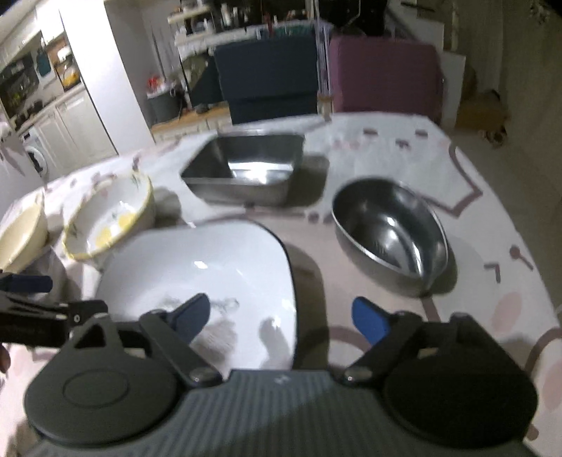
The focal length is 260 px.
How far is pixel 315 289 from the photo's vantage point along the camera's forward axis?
0.220 meters

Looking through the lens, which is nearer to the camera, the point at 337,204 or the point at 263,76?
the point at 337,204

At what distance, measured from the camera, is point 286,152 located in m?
0.327

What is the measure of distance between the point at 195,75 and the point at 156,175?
176.8 cm

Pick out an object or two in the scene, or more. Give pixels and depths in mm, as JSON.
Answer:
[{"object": "purple block", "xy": [386, 77], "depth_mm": 1356}, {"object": "dark blue chair", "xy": [267, 77], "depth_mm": 873}, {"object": "round steel bowl", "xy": [390, 225], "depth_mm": 244}, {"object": "deep steel tray", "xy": [246, 169], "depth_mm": 351}, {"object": "table", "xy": [492, 197], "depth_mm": 253}]

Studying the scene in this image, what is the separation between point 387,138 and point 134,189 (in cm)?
38.6

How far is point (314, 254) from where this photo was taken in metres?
0.244

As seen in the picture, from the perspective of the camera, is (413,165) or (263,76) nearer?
(413,165)

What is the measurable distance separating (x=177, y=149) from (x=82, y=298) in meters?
0.304

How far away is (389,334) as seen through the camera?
0.241 feet

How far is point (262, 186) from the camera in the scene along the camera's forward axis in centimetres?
25.6

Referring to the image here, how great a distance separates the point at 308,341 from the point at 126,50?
2320 mm

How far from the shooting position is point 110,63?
4.403ft

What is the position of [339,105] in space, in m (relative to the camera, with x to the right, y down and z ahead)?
(0.382, -0.871, 1.530)

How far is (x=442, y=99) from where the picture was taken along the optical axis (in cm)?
161.3

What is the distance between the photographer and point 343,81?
1.371 meters

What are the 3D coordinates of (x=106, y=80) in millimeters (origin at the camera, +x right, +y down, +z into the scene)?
(-1405, -1270, 1449)

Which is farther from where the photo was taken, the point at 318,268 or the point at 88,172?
the point at 88,172
